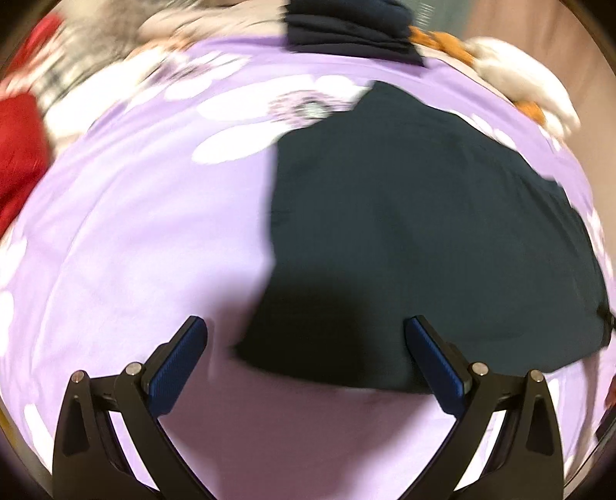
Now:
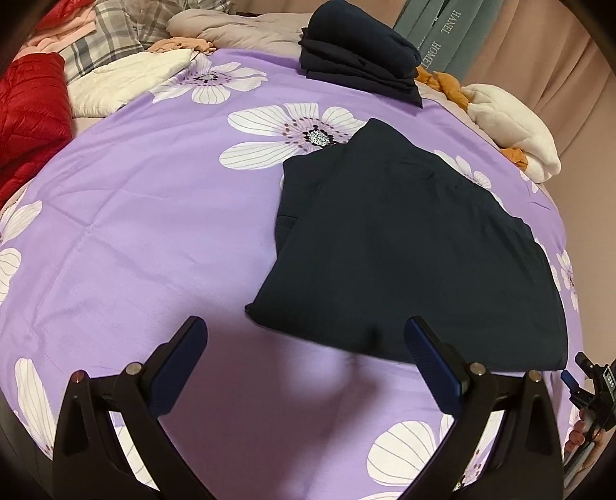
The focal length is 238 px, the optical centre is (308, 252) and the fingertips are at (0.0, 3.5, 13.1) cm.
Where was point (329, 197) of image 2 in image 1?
[335, 174]
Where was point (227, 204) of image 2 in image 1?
[205, 207]
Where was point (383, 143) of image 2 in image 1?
[391, 106]
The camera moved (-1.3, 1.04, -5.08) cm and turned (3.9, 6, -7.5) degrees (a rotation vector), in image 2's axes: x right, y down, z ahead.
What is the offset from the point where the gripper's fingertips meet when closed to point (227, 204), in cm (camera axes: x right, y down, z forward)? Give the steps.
In image 1: (205, 207)
Lens distortion: small
Corrected for the turn = (205, 207) rotated by (-3.9, -6, 7.5) degrees = (182, 207)
Disparity in x = 182 − 227 = -45 px
Pixels from centre = 182 − 308 = -126 px
Depth = (focal length × move right − pixels from centre × move ahead) / disparity = (238 × (-1.3) − (-126) × (-5.08)) / (-45) = (-309.4 − 640.08) / (-45) = -949.48 / (-45) = 21.1 cm
Right of the camera ≈ -7.7 cm
Down from the camera ≈ -4.5 cm
Offset = (right, down, depth) − fingertips = (-7.7, -4.5, 21.1) − (0.0, 3.5, 13.1) = (-7.7, -8.0, 8.0) cm
Between the fingers? no
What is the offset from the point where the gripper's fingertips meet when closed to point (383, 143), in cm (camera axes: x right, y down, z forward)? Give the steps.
In image 1: (391, 106)
Lens distortion: too large to triangulate
Depth ≈ 28.9 cm
Right of the camera ≈ 10.2 cm
Down from the camera ≈ -15.0 cm
Offset = (right, down, depth) − fingertips = (10.2, -15.0, 28.9) − (0.0, 3.5, 13.1) = (10.2, -18.5, 15.8) cm
Between the fingers? no
